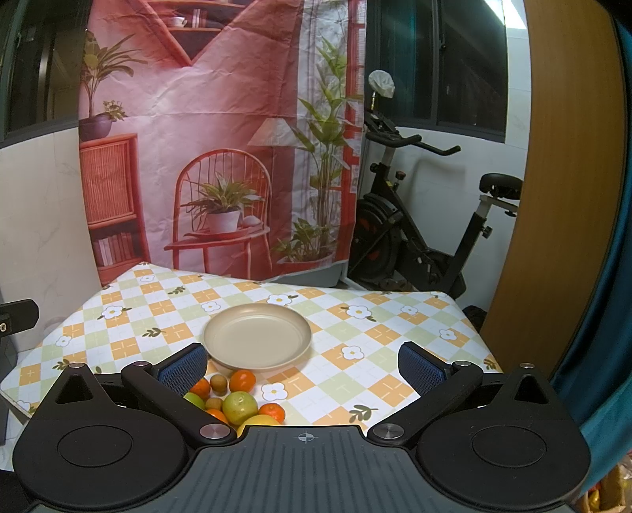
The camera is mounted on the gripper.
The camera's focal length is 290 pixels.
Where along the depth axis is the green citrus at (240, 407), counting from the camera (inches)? 14 inches
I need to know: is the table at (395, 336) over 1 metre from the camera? No
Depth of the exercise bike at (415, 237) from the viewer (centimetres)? 132 centimetres
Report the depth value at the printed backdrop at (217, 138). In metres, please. 0.97 metres
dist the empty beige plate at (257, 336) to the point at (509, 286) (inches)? 30 inches
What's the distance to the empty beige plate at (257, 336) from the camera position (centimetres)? 54 centimetres
